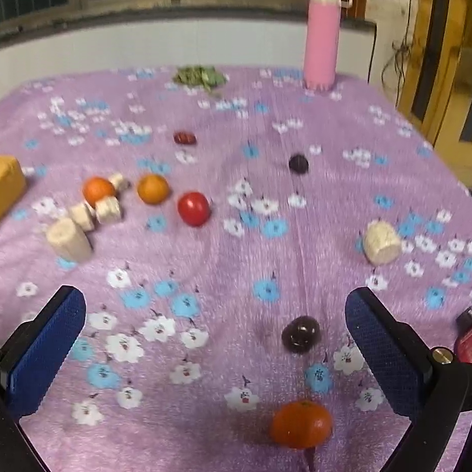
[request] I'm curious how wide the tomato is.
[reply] around 0.029 m
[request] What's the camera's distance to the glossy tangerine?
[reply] around 0.127 m
